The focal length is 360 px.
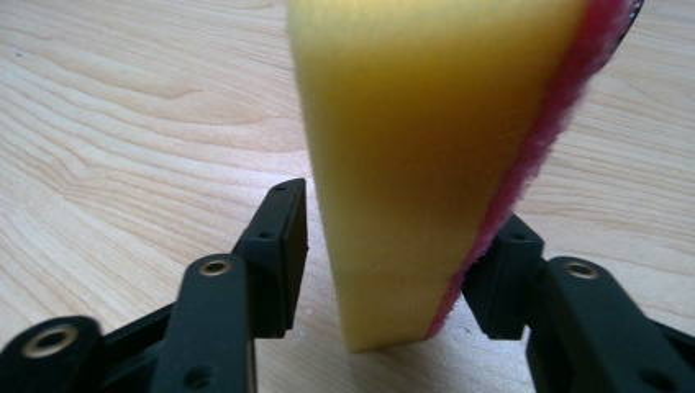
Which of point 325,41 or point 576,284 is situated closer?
point 325,41

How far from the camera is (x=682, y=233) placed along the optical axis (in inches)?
5.21

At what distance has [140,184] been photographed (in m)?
0.162

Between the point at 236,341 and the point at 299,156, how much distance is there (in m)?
0.122

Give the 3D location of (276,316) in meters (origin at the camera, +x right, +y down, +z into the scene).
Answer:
(-0.015, 0.026, 0.076)

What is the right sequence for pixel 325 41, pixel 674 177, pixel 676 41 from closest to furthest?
pixel 325 41, pixel 674 177, pixel 676 41

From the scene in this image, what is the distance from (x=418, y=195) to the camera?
0.040 m

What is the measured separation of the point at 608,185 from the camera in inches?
5.77

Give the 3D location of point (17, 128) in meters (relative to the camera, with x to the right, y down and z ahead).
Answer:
(-0.176, -0.036, 0.190)

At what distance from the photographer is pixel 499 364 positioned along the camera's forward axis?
11.1cm

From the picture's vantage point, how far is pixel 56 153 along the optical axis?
177 mm

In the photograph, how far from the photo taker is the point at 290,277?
7.8 cm

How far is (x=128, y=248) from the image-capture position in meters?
0.143

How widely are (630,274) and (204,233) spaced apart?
0.160 meters

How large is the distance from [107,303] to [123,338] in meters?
0.084

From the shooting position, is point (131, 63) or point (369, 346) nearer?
point (369, 346)

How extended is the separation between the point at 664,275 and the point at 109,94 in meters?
0.273

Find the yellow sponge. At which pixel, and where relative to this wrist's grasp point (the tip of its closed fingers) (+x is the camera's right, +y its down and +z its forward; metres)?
[410, 164], offset (-0.001, -0.010, -0.071)
